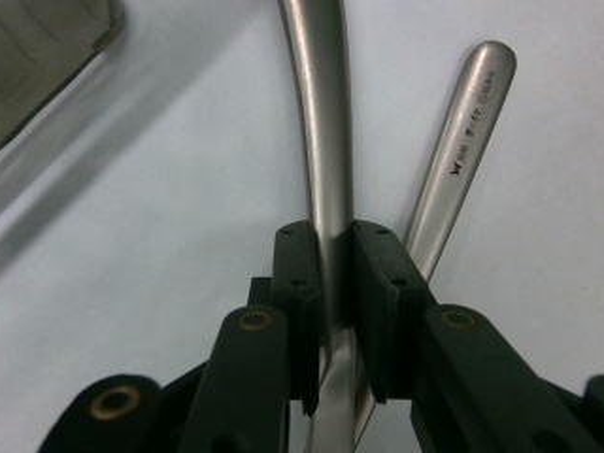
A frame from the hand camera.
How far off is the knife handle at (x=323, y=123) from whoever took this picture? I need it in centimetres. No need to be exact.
9 cm
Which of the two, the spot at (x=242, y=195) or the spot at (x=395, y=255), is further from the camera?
The spot at (x=242, y=195)
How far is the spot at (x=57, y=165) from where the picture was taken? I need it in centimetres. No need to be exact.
11 cm
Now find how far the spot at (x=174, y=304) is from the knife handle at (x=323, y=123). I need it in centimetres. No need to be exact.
6 cm
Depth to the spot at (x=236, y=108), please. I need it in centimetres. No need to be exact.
11 cm
